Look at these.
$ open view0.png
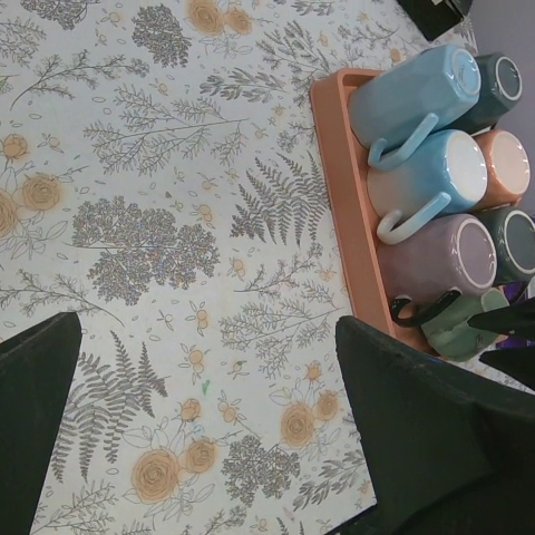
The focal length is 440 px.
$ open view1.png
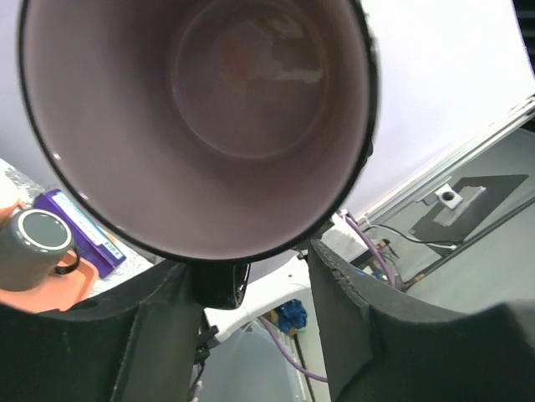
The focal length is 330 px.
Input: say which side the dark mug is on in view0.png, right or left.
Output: Right.
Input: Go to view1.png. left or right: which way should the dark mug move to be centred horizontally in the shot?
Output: Right.
